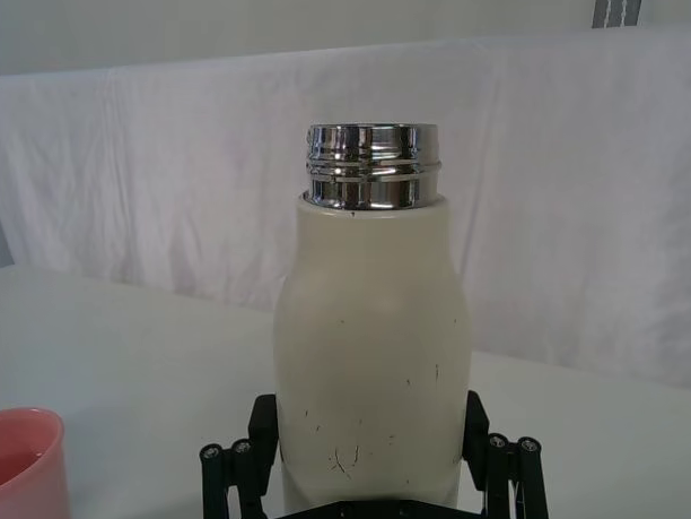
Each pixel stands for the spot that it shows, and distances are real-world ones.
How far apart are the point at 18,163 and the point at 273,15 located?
0.513 meters

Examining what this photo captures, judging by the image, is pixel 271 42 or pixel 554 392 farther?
pixel 271 42

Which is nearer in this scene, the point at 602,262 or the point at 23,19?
the point at 602,262

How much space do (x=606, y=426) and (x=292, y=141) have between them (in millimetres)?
433

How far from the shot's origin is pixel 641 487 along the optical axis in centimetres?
27.9

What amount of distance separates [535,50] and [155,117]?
494 millimetres

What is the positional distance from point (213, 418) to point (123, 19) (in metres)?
0.878

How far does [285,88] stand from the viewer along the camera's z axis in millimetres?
531

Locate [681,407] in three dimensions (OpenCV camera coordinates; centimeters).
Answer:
(27.4, 12.1, 35.6)

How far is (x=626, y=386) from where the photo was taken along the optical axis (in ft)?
1.271

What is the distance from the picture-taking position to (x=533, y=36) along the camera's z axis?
1.378 feet

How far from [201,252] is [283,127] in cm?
23.3

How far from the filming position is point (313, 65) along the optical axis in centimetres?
51.0

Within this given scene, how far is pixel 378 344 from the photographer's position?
12.2cm

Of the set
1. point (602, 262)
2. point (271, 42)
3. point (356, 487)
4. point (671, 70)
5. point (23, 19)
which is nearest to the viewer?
point (356, 487)

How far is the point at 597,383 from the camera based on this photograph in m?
0.392

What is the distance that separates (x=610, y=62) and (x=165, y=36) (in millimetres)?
793

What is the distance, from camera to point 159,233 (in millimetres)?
681

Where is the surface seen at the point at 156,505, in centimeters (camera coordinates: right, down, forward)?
(-11.8, 15.4, 27.6)

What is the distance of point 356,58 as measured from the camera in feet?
1.601

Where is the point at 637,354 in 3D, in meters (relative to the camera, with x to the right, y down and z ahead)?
(0.294, 0.096, 0.440)

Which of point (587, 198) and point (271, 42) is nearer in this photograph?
point (587, 198)

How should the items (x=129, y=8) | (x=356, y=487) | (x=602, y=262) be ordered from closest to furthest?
(x=356, y=487), (x=602, y=262), (x=129, y=8)
